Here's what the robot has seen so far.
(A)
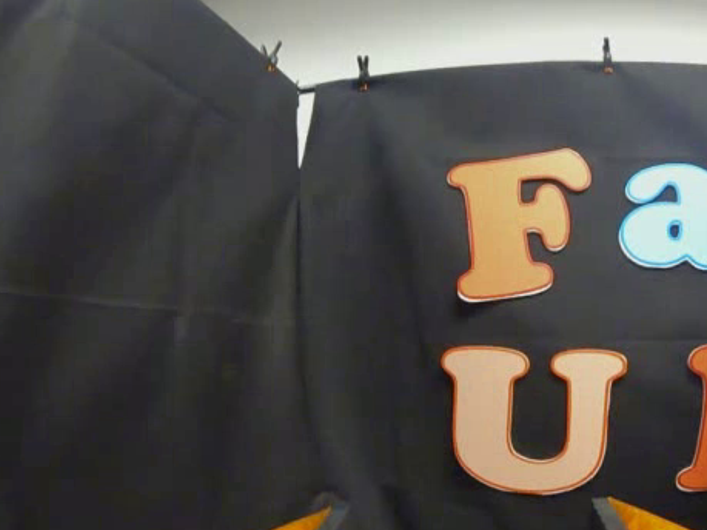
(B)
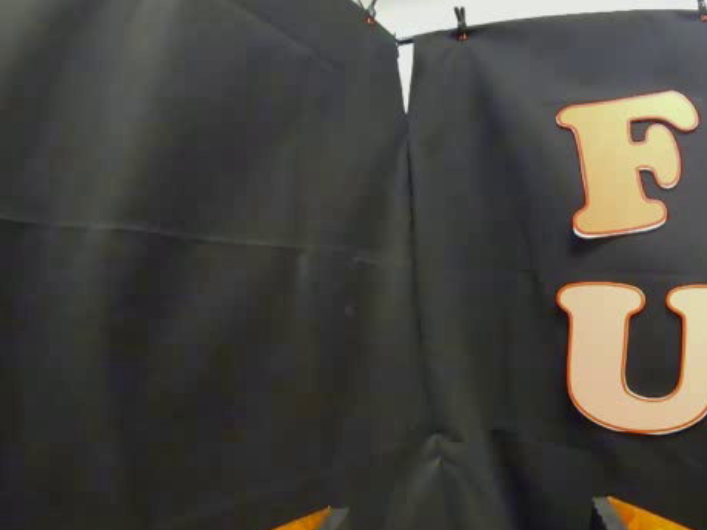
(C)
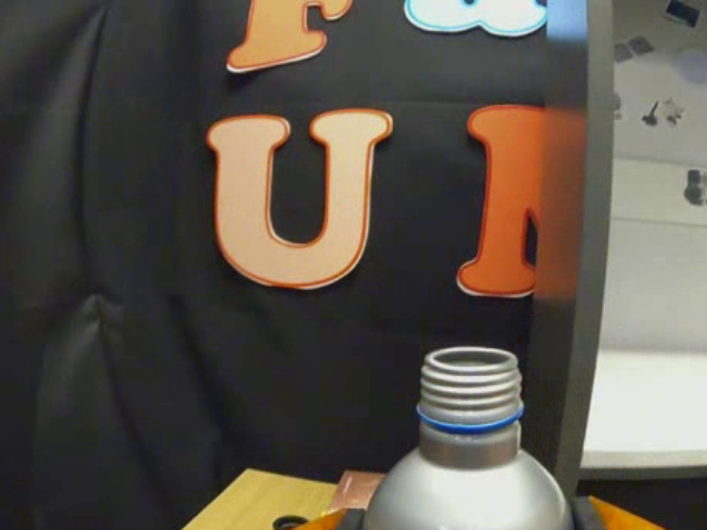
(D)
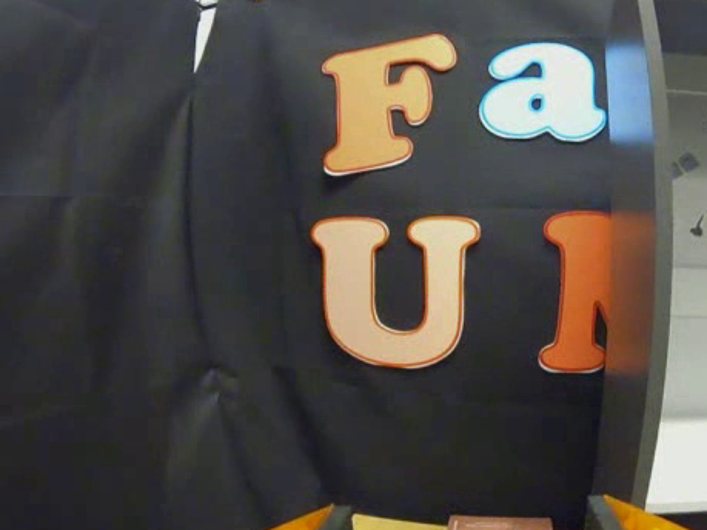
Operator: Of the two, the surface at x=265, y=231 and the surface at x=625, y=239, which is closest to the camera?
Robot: surface at x=625, y=239
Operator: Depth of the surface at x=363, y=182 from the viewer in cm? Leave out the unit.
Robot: 96.2
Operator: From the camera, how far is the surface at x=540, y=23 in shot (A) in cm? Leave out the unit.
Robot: 122.5
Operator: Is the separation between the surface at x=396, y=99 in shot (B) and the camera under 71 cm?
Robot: nope
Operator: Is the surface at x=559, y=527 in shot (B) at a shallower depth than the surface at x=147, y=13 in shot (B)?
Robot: nope
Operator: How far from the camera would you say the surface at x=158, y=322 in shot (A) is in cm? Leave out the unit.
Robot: 65.9
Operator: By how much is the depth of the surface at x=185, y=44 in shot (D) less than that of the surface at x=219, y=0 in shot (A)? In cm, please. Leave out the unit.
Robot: 77.9
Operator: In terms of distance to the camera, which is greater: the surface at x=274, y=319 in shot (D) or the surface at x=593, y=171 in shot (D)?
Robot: surface at x=274, y=319 in shot (D)
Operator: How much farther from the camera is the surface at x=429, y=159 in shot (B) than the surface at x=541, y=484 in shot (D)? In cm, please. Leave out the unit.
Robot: 23.8
